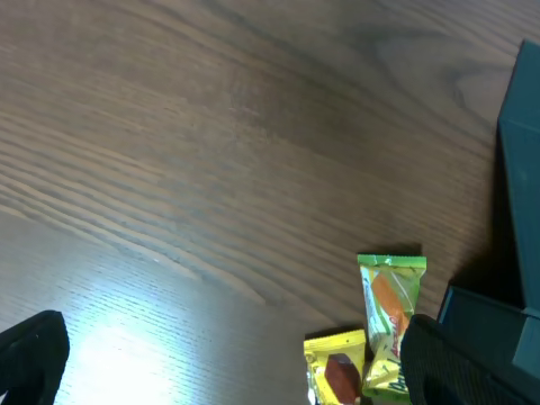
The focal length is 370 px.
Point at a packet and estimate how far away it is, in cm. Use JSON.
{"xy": [333, 352], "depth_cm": 31.4}
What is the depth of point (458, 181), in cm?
33.5
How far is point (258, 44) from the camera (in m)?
0.326
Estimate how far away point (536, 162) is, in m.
0.319
